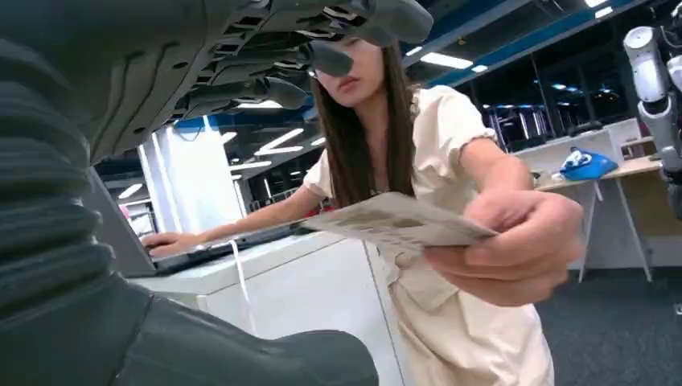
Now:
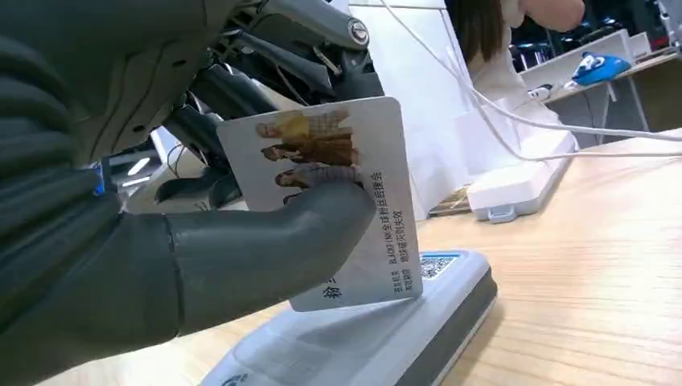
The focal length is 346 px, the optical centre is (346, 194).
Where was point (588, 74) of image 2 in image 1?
[575, 169]
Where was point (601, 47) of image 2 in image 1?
[589, 140]
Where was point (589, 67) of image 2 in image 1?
[576, 163]
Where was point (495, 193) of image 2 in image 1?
out of view
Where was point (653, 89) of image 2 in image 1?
[640, 192]
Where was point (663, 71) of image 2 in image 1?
[650, 177]
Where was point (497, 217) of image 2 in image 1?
out of view
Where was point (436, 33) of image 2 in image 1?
[348, 269]
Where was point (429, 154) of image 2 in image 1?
out of view
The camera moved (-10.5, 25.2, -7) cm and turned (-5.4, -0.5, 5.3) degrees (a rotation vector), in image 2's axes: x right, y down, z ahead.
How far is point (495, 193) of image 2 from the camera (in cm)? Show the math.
Match in image 1: out of view, so can't triangulate
Estimated depth: about 27.8 cm
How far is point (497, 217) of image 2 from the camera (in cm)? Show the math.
Match in image 1: out of view, so can't triangulate
Estimated depth: about 27.4 cm
